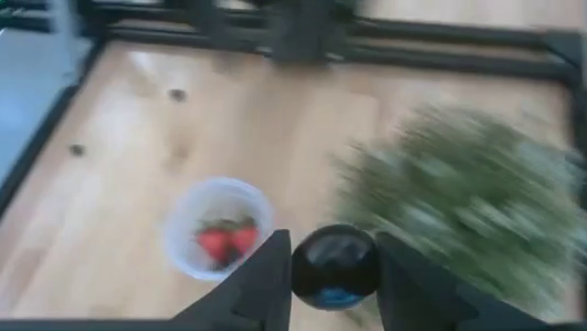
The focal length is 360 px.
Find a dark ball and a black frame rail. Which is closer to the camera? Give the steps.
Dark ball: at (335, 256), depth ~ 9.2 cm
Black frame rail: at (106, 18), depth ~ 64.0 cm
Compare the depths: 9.2 < 64.0
Closer: dark ball
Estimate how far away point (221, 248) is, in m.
0.386
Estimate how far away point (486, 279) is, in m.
0.206
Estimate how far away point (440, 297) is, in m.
0.069
